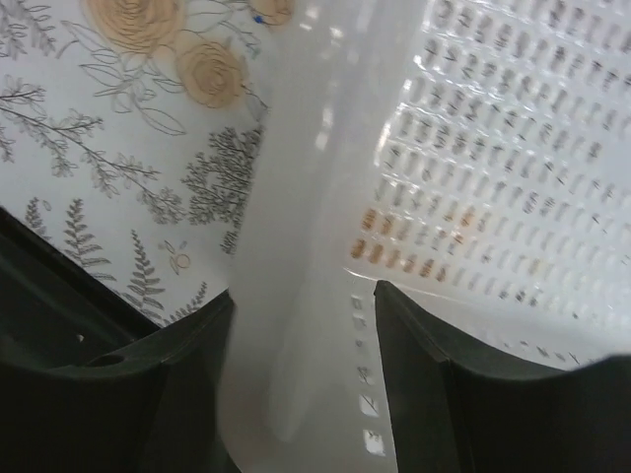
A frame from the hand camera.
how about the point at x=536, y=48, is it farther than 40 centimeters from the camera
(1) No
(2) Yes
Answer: (1)
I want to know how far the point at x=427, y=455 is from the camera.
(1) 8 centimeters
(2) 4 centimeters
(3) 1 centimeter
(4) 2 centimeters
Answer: (1)
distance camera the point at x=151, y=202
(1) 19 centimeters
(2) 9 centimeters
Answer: (1)
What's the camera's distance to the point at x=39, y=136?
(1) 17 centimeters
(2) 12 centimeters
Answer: (1)
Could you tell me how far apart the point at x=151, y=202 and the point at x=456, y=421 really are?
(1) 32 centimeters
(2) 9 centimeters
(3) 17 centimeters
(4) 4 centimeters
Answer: (3)
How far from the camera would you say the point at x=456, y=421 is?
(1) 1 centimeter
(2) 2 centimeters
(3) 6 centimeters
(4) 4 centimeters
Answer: (3)
